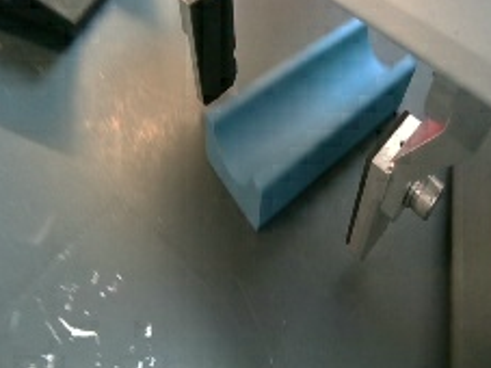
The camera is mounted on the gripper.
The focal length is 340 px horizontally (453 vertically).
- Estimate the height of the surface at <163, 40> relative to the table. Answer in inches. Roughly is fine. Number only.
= 0
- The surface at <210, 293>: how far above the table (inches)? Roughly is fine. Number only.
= 0
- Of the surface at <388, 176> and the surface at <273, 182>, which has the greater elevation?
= surface at <388, 176>
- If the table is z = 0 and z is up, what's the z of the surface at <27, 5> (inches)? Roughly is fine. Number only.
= 1
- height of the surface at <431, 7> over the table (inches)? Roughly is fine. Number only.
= 4
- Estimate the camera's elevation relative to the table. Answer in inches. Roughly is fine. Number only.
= 5
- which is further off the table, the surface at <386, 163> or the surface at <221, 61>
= surface at <386, 163>
